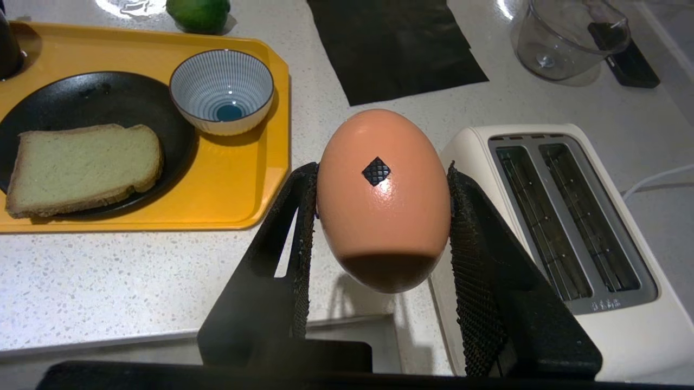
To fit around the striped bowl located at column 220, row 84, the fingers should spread 11.2 centimetres.
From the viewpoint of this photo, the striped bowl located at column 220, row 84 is 44.4 centimetres away.
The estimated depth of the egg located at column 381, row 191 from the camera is 10.5 centimetres.
